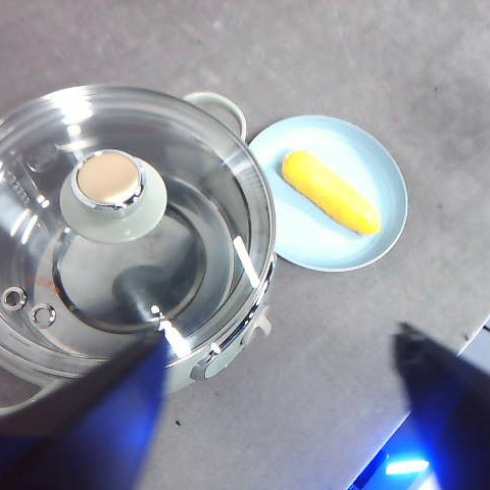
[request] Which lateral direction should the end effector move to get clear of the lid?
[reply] right
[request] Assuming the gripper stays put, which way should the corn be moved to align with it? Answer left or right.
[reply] left
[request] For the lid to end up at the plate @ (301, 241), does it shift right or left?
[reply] right
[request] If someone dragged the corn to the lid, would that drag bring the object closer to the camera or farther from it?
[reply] closer
